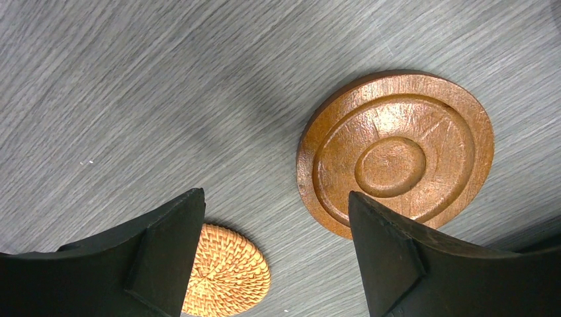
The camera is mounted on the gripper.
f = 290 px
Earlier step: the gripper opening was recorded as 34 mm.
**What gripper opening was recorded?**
34 mm

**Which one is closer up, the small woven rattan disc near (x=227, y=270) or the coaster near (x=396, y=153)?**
Of the two, the small woven rattan disc near (x=227, y=270) and the coaster near (x=396, y=153), the one nearest the camera is the coaster.

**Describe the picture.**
A round brown wooden disc with circular grooves and a smaller tan woven disc lie on a grey wood-grain surface, with two dark gripper fingers at the bottom edge.

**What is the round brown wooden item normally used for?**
Resting a cup or dish on

